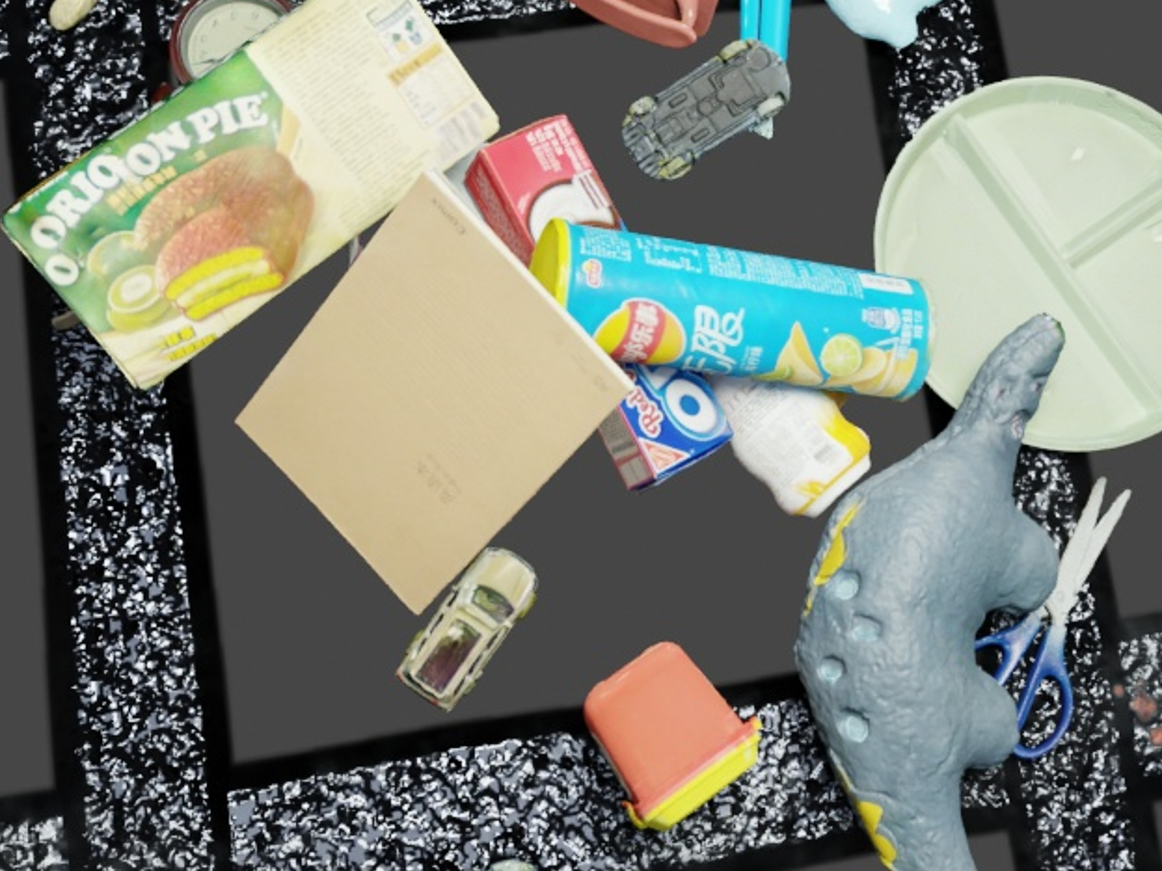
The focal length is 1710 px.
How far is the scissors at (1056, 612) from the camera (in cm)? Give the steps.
Edge pixels: (1099, 479), (1026, 760)
Actual size across the line of sight ≈ 16.6 cm
Size in the image = √((1099 − 1026)² + (760 − 479)²) = 290 px
Depth = focal length × actual size / size in the image = 1710 × 16.6 / 290 = 97.9 cm
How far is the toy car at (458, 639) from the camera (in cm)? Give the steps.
Edge pixels: (520, 556), (418, 695)
Actual size across the line of sight ≈ 9.3 cm
Size in the image = √((520 − 418)² + (695 − 556)²) = 172 px
Depth = focal length × actual size / size in the image = 1710 × 9.3 / 172 = 92.5 cm
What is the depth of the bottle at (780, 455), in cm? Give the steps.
Edge pixels: (708, 378), (826, 510)
Actual size across the line of sight ≈ 9.9 cm
Size in the image = √((826 − 708)² + (510 − 378)²) = 177 px
Depth = focal length × actual size / size in the image = 1710 × 9.9 / 177 = 95.6 cm
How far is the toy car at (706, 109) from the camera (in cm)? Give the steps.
Edge pixels: (632, 159), (787, 65)
Actual size across the line of sight ≈ 10.6 cm
Size in the image = √((787 − 632)² + (159 − 65)²) = 181 px
Depth = focal length × actual size / size in the image = 1710 × 10.6 / 181 = 100.1 cm
